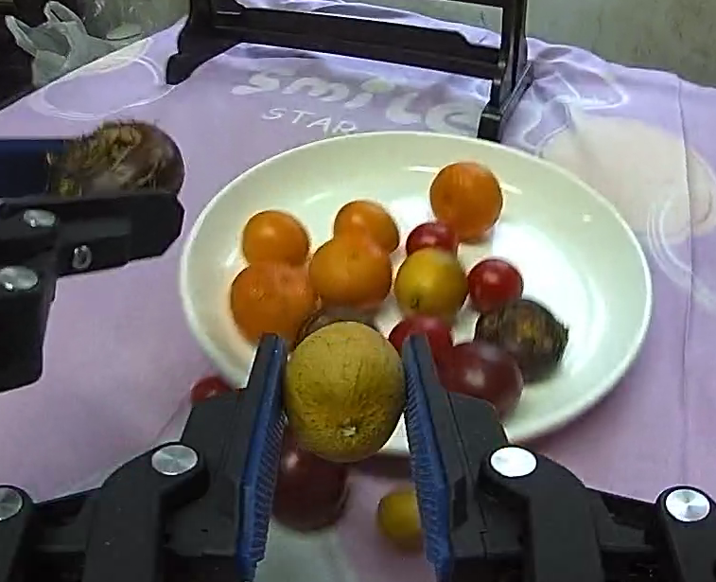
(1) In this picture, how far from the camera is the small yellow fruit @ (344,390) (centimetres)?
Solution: That's 10.8 cm.
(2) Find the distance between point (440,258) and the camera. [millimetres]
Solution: 293 mm from the camera.
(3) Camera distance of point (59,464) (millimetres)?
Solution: 249 mm, roughly.
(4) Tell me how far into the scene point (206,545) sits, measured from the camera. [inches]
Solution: It's roughly 2.7 in from the lens.
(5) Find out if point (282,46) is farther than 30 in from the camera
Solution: no
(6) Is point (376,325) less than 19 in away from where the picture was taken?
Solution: yes
